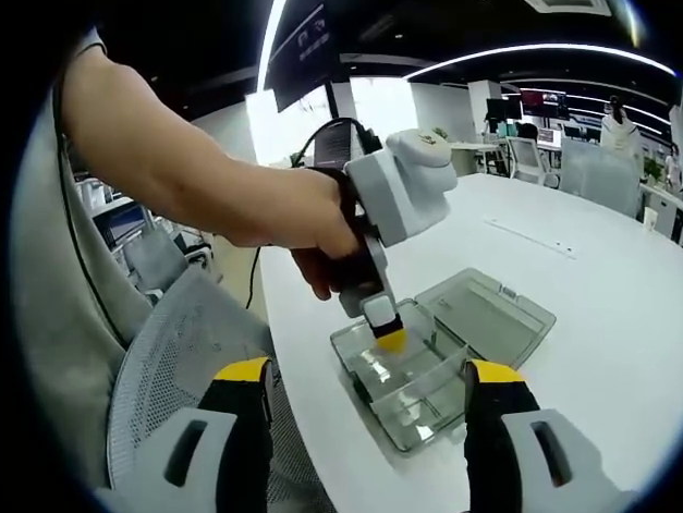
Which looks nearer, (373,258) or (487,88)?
(373,258)

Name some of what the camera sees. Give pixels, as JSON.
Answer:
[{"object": "grey mesh chair", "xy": [174, 355]}]

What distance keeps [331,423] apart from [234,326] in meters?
0.198

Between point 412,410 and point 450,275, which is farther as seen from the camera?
point 450,275

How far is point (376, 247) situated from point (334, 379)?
190mm

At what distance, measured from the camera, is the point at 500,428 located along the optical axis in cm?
4.4

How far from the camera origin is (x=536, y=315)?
205 millimetres

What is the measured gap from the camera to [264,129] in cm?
349.3

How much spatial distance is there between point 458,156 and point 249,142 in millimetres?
3649

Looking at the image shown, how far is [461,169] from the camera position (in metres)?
3.385

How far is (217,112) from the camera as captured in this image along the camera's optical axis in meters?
3.183

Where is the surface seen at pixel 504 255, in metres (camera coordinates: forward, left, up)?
(0.384, -0.332, 0.004)

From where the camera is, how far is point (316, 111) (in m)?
3.517

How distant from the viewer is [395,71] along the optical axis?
3.688 meters

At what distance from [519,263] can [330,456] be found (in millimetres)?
444

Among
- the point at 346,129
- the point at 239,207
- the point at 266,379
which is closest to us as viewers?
the point at 266,379

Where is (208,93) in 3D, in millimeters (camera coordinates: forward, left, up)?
(2808, 2454, 2899)

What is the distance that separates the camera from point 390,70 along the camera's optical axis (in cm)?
365.1
